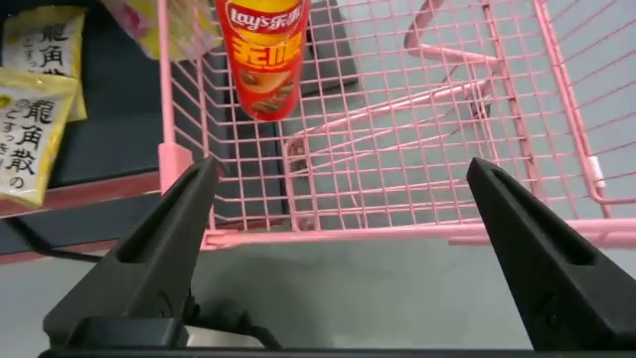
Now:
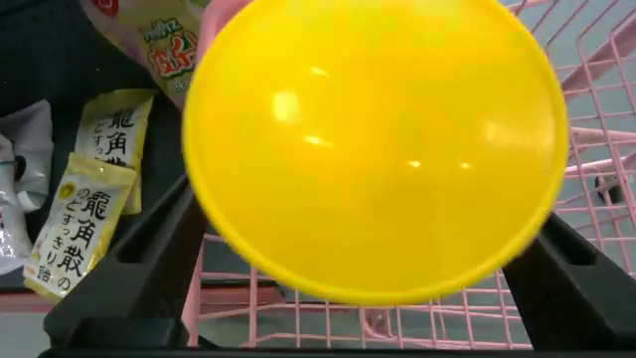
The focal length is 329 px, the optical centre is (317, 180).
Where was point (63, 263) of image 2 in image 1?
[12, 165]
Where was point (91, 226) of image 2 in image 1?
[38, 130]
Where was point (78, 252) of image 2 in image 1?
[27, 153]
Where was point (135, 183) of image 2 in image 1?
[77, 92]
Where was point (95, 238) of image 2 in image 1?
[44, 139]
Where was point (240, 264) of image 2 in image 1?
hidden
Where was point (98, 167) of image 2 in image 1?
[35, 79]
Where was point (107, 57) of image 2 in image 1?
out of view
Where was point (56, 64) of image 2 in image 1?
out of view
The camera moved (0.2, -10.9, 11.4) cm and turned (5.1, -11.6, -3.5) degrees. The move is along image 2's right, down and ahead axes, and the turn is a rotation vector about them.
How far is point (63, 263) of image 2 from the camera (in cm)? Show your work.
Match in image 1: (12, 165)
Lens distortion: small
With the camera's turn undone = (12, 165) rotated by (-5.1, 11.6, 3.5) degrees = (118, 180)
Parallax in y = 180 − 263 = -83 px
Pixels from centre = 180 − 180 = 0 px
Depth = (focal length × move down − pixels from centre × move ahead) ÷ parallax = (329 × (-10.9) − 0 × 11.4) ÷ (-83) = (-3586.1 − 0) ÷ (-83) = -3586.1 ÷ (-83) = 43.2 cm
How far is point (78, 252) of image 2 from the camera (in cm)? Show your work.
Match in image 1: (27, 153)
Lens distortion: small
With the camera's turn undone = (27, 153) rotated by (-5.1, 11.6, 3.5) degrees = (131, 171)
Parallax in y = 171 − 252 = -81 px
Pixels from centre = 171 − 180 = -9 px
Depth = (focal length × move down − pixels from centre × move ahead) ÷ parallax = (329 × (-10.9) − (-9) × 11.4) ÷ (-81) = (-3586.1 − (-102.6)) ÷ (-81) = -3483.5 ÷ (-81) = 43.0 cm
